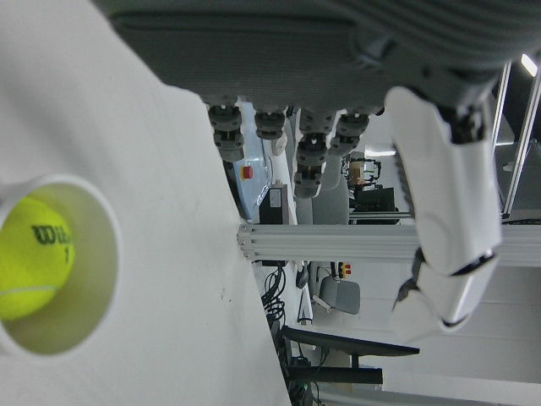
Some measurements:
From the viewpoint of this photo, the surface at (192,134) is twenty inches away.
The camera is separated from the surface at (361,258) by twenty-eight inches.
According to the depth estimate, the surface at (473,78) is three inches from the camera.
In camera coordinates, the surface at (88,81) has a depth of thirteen inches.
